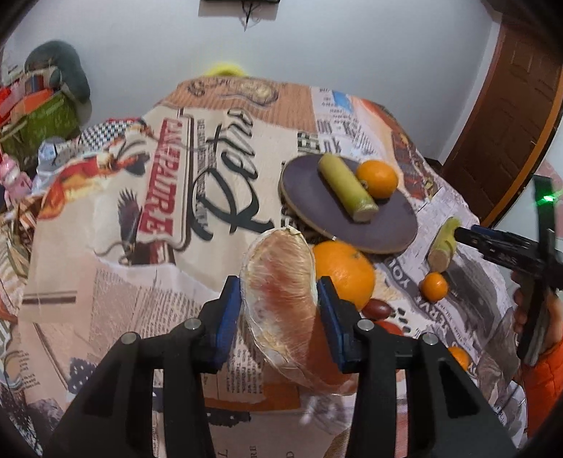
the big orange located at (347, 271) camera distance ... 15.4 centimetres.
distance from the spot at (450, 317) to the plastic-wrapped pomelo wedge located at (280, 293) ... 22.9 centimetres.
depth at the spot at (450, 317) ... 19.1 centimetres.
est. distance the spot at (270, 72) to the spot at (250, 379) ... 134.8 centimetres.
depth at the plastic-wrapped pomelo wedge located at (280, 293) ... 10.5 centimetres.
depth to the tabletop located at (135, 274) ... 17.0 centimetres.
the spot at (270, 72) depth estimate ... 104.2 centimetres.
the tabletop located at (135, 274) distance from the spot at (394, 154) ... 49.0 centimetres.
